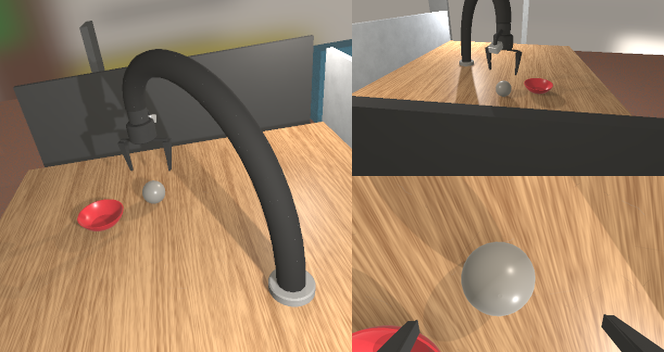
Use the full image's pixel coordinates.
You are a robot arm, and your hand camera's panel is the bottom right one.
Q: Does pointing the jaws straight at the ball require an upward or a downward shift in the gripper camera image?
A: Nudge it up.
Q: Would a 0.9 in advance of the TCP along its approach vector fall short of the ball?
A: Yep
